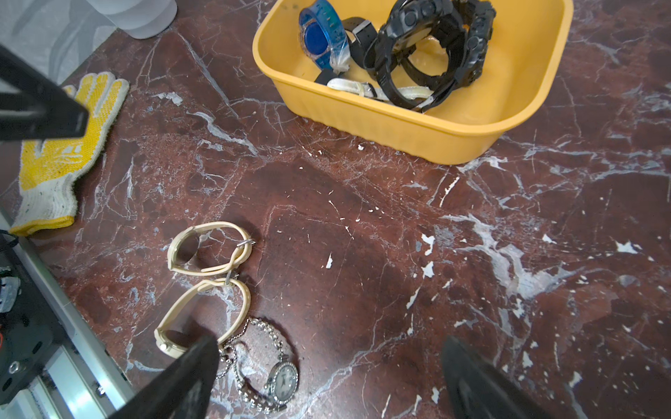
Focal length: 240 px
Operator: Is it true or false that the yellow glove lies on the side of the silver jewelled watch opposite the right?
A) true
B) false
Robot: A)
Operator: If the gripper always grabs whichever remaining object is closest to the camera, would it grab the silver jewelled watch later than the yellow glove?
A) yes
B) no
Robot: B)
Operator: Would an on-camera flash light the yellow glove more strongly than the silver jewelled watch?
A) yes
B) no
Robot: B)
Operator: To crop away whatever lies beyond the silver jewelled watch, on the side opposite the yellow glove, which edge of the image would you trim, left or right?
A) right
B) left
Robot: A)
